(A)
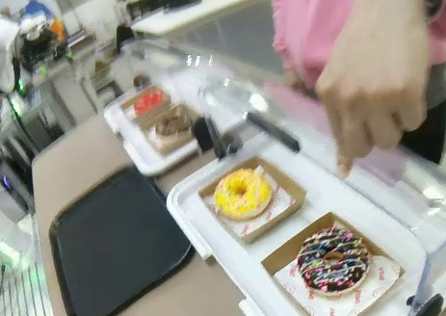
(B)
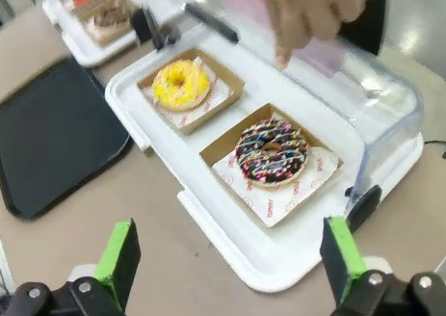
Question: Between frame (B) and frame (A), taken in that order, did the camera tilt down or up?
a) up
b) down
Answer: a

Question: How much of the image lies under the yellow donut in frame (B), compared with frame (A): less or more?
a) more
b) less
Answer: a

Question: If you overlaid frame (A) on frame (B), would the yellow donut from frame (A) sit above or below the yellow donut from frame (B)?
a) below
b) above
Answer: a

